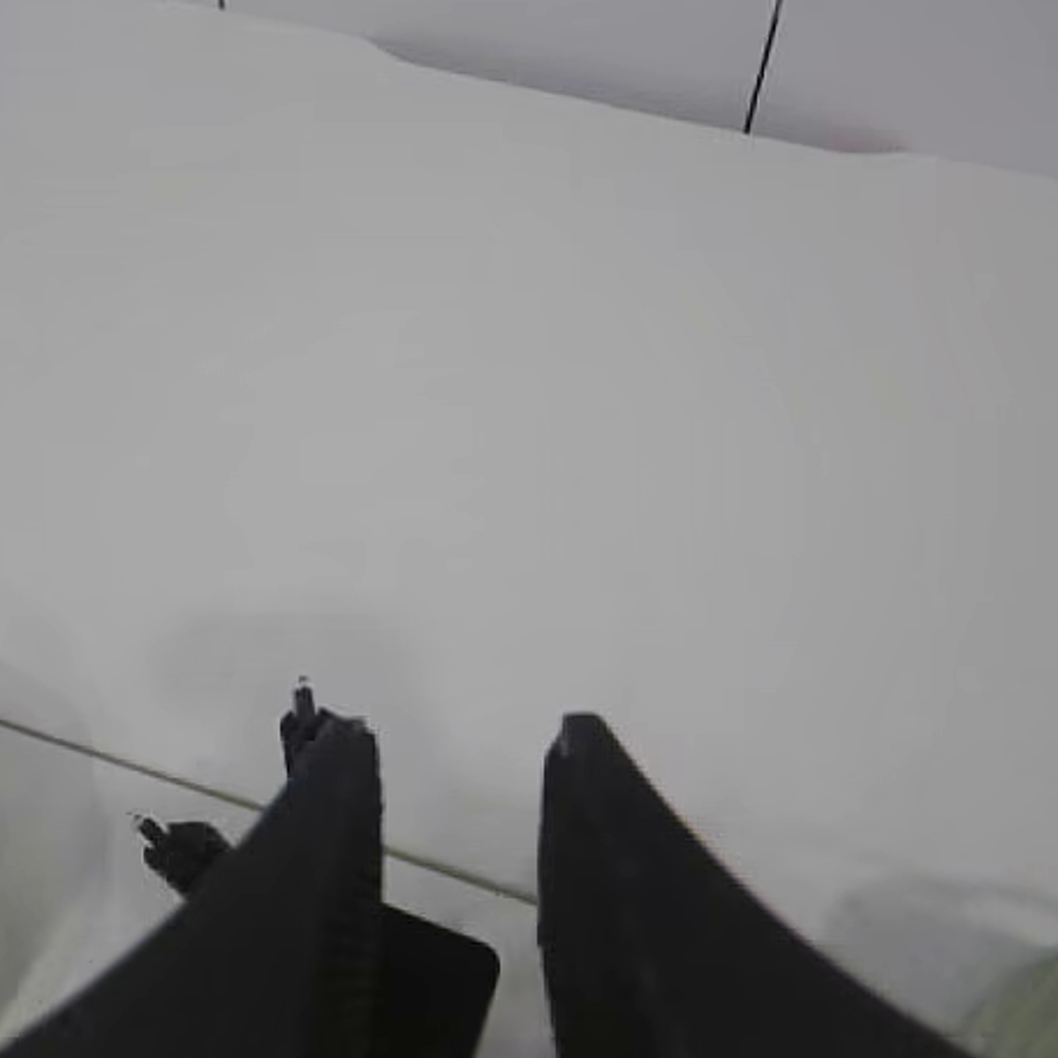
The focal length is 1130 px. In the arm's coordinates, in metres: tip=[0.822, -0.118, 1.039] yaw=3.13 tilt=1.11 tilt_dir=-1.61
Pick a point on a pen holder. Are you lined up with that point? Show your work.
Pen holder: at (445, 998)
Where the gripper would land, going straight down: below the image
Gap right in the image ≈ 0.010 m
Gap up in the image ≈ 0.025 m
Image right, in the arm's axes = (cos(yaw), sin(yaw)) = (cos(3.13), sin(3.13)) = (-1.000, 0.012)
Image up, in the arm's axes = (-sin(yaw), cos(yaw)) = (-0.012, -1.000)
Move = gap right · image right + gap up · image up = 0.010 · (-1.000, 0.012) + 0.025 · (-0.012, -1.000) = (-0.010, -0.025) m
New position = tip + move = (0.822, -0.118) + (-0.010, -0.025) = (0.812, -0.143) m
Distance to move = √((-0.010)² + (-0.025)²) = 0.027 m
Lined up (within 0.02 m)? 0.027 ≥ 0.02, so no
